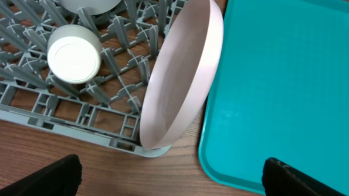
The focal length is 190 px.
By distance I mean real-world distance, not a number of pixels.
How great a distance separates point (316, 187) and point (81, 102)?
0.310m

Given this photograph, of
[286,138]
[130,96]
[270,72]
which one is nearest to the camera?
[130,96]

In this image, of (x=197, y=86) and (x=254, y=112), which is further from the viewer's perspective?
(x=254, y=112)

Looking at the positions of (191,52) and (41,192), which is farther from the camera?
(191,52)

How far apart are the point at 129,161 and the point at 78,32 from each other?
20.3 centimetres

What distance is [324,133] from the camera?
341 mm

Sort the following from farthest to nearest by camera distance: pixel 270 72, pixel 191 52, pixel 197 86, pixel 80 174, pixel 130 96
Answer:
1. pixel 270 72
2. pixel 130 96
3. pixel 191 52
4. pixel 197 86
5. pixel 80 174

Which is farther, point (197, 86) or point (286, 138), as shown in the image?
point (286, 138)

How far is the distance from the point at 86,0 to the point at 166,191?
1.041 feet

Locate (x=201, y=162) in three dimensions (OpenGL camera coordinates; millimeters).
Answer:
(41, -101, -296)

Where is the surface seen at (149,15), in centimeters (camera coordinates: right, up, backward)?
(-4.6, 15.3, -34.8)

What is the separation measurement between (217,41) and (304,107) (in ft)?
0.963

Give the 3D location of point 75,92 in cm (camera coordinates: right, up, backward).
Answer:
(-15.4, 0.9, -29.3)

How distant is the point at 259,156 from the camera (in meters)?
0.321

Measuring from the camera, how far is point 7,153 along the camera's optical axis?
292 mm

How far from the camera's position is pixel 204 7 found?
0.610 feet

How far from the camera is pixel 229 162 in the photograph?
0.315 metres

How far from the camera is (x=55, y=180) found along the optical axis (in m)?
0.075

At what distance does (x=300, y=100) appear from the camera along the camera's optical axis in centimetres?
35.2

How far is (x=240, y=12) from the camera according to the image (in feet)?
1.275

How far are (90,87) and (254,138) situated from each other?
10.71 inches

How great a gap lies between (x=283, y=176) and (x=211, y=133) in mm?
246

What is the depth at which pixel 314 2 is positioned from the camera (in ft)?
1.333
